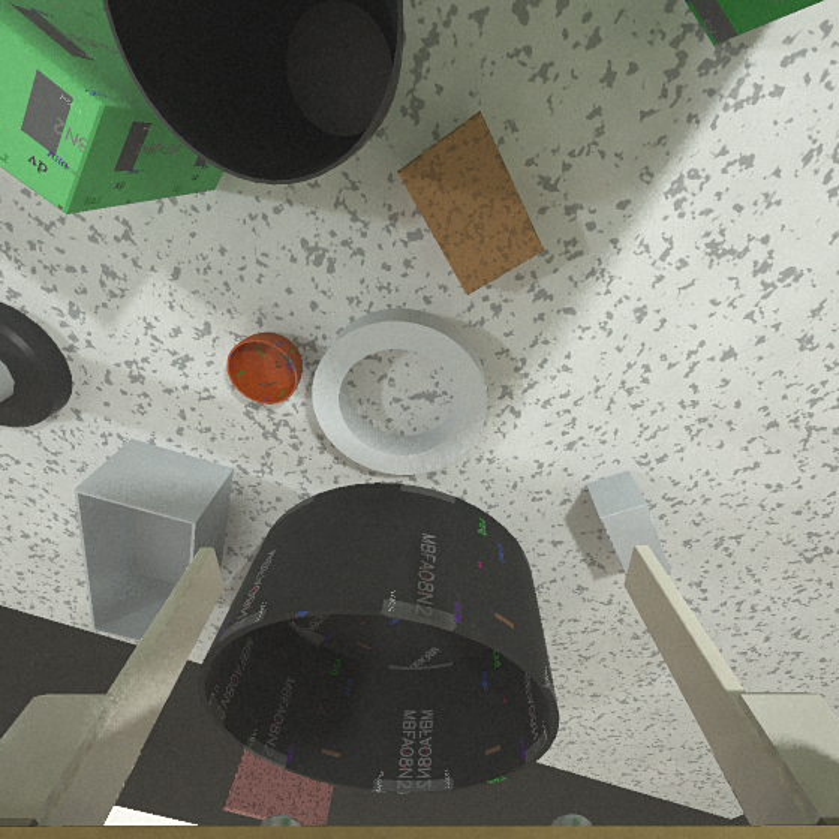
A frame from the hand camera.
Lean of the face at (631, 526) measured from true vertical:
90°
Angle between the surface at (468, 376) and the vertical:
90°
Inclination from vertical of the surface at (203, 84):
7°
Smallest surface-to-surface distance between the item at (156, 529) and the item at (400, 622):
3.2 centimeters
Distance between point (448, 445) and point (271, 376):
12.7 centimeters
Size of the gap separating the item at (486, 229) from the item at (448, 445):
2.6 centimeters
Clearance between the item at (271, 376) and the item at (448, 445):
1.1 centimeters
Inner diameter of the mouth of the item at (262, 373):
4.2 centimeters
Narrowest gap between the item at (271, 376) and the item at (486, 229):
11.1 centimeters
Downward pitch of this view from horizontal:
58°
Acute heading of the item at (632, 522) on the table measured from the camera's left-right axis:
62°
